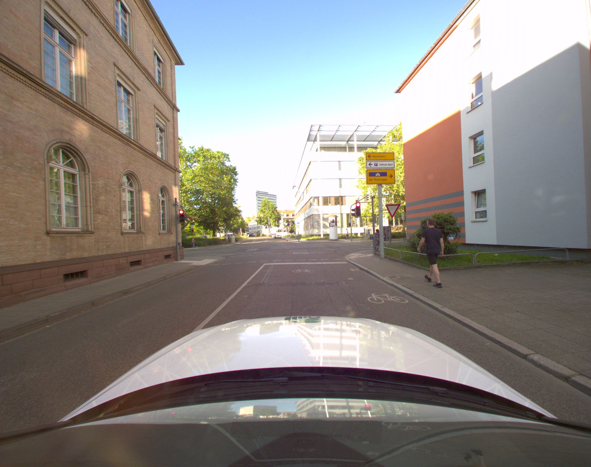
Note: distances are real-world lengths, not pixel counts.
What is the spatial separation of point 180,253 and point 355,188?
132 ft

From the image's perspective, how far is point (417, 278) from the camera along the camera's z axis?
678 centimetres

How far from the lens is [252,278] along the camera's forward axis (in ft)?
25.1

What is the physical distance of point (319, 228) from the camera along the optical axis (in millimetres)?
47310

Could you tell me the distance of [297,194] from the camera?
79403 millimetres

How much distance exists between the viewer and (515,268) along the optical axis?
23.1 ft

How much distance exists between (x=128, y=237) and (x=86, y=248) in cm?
222

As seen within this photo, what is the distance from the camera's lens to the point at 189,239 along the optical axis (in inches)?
1346

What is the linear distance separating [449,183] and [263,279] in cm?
1196

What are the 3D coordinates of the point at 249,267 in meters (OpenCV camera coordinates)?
(-2.39, 1.65, 10.57)

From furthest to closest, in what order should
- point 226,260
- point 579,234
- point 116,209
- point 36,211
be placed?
point 226,260 → point 116,209 → point 579,234 → point 36,211

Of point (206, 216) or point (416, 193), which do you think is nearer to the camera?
point (416, 193)

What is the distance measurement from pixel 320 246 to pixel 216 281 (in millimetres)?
15811

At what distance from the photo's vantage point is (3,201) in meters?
5.34

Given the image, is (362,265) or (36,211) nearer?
(36,211)

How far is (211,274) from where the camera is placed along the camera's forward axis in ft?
30.7

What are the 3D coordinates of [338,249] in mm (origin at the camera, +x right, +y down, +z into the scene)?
(3369, 1454, 19138)

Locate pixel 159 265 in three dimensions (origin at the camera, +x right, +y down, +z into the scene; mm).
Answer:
(-7503, 1781, 11813)

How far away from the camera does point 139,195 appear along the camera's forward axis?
35.3 ft

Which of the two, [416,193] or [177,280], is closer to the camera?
[177,280]

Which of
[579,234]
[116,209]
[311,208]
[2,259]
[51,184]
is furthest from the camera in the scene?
[311,208]

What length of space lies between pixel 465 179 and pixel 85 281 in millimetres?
17024

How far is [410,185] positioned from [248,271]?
44.7 feet
